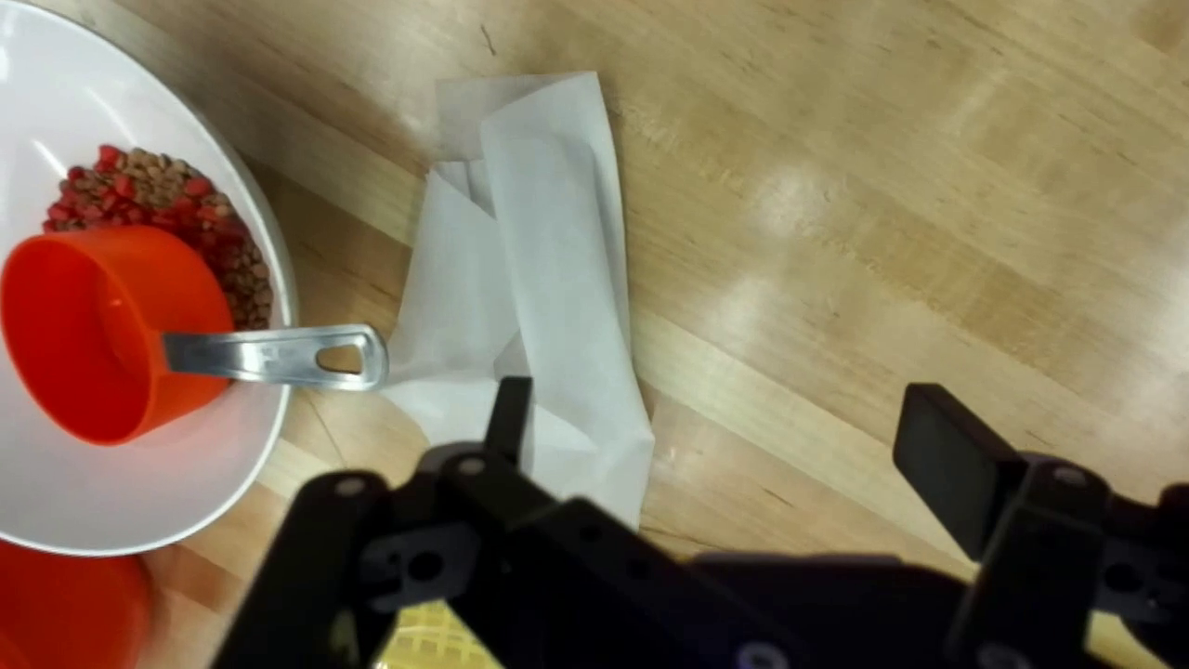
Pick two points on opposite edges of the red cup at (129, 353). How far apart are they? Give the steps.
Physical size ≈ 6.5 cm
Edges: (74, 231), (161, 424)
Apparent size = √((161 - 74)² + (424 - 231)²) = 212 px
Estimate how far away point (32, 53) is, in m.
0.21
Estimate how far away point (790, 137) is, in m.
0.24
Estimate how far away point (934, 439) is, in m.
0.14
